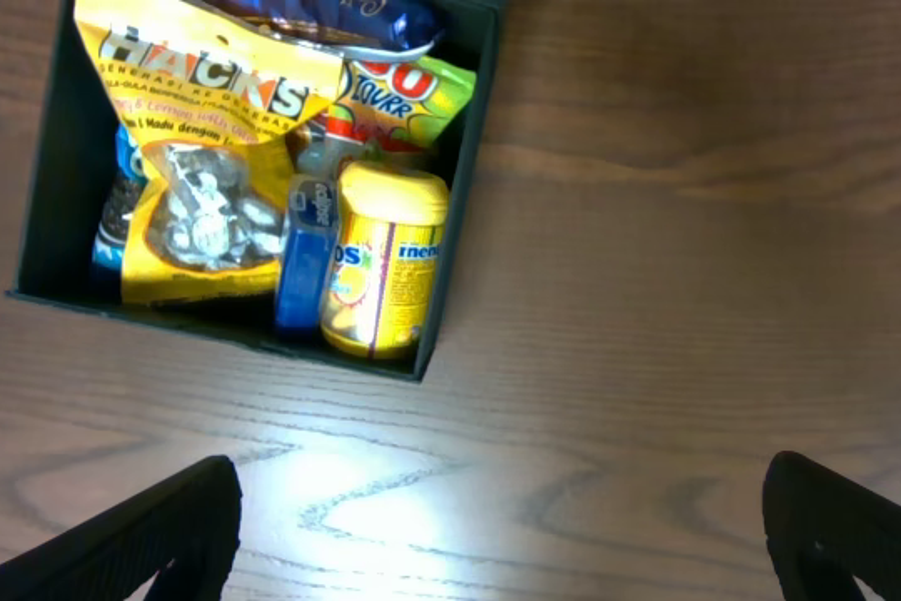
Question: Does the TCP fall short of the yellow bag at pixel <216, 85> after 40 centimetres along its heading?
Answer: No

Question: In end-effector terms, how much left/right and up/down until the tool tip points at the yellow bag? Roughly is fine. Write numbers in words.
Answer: Left thirteen centimetres, then up six centimetres

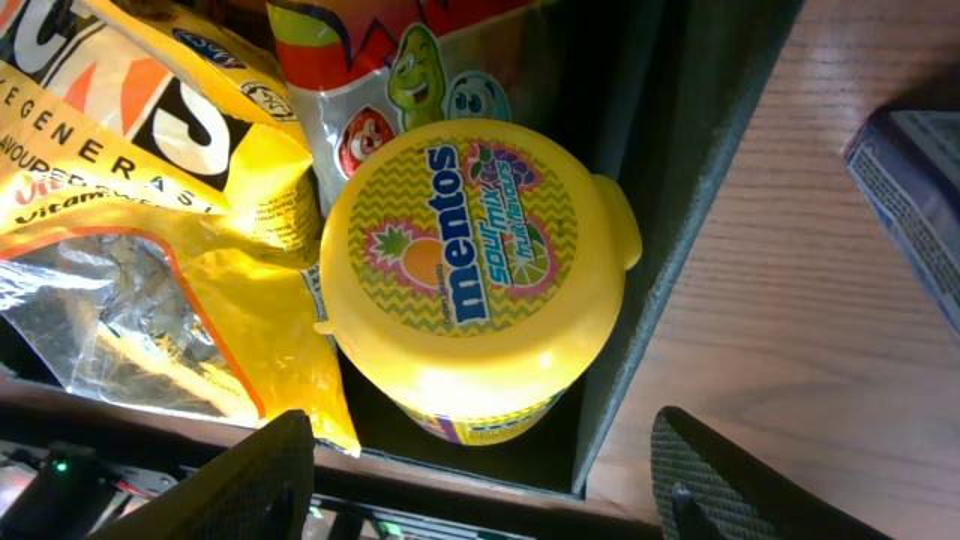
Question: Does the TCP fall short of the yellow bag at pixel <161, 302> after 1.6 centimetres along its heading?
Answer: Yes

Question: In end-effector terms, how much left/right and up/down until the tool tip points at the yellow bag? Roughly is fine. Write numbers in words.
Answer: Left seven centimetres, then up two centimetres

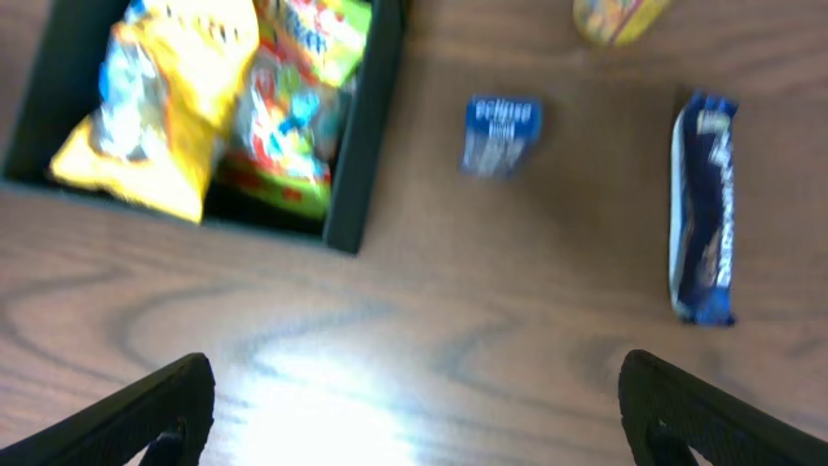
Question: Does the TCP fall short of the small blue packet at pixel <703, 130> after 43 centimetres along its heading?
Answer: No

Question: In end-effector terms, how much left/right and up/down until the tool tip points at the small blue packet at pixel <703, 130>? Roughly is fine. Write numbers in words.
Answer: Right nineteen centimetres, then up two centimetres

